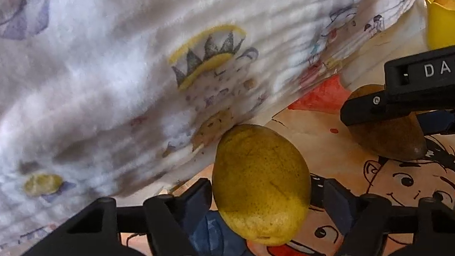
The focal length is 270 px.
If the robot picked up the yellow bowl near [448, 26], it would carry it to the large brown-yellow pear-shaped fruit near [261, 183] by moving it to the left in the frame.
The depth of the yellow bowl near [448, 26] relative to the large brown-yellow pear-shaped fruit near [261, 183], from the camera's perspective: farther.
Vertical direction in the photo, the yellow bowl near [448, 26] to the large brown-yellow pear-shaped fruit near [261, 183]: down.
